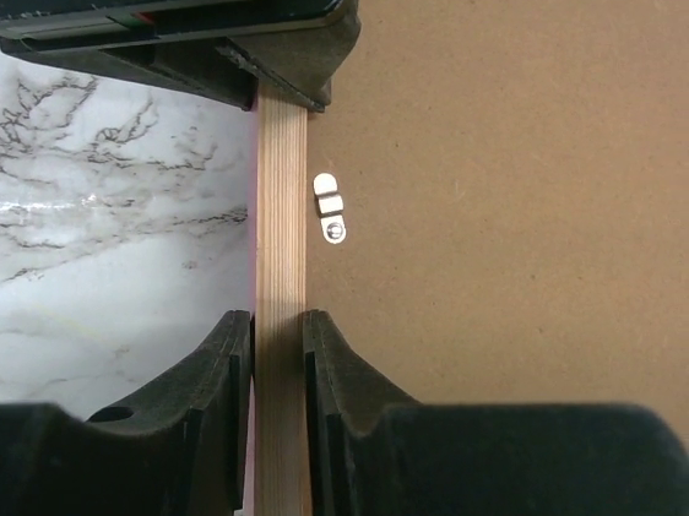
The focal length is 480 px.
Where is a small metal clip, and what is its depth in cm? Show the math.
Position in the image: (325, 184)
Opposite edges: (323, 173), (338, 242)
Apparent size = √((338 − 323)² + (242 − 173)²) = 71 px
Actual size ≈ 2.8 cm
Distance from the camera = focal length × actual size ÷ apparent size = 480 × 2.8 ÷ 71 = 18.9 cm
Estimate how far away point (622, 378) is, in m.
0.200
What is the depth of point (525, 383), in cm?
19.6
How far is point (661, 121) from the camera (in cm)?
20.4
